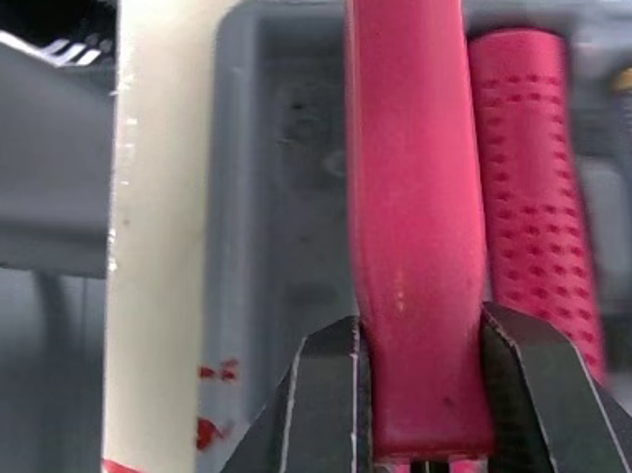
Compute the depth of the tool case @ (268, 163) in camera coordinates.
approximately 15.4 cm
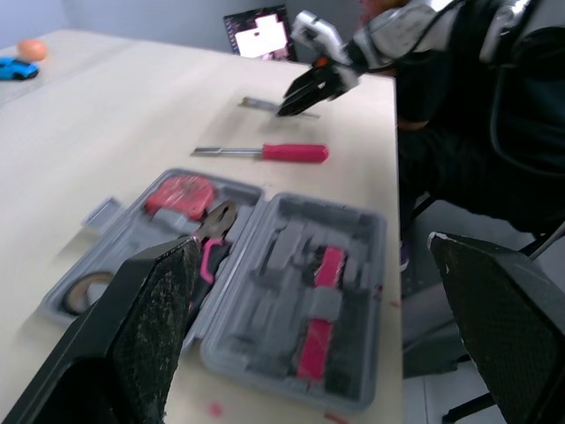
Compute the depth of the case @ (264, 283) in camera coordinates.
approximately 28.7 cm
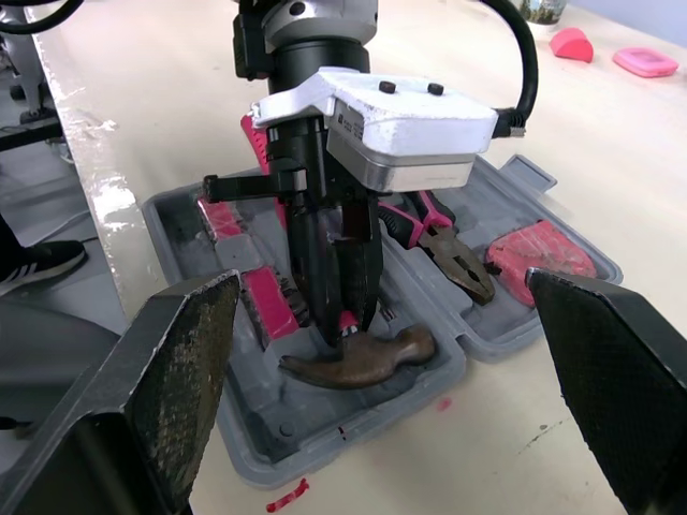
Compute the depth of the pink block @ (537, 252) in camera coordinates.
approximately 26.5 cm
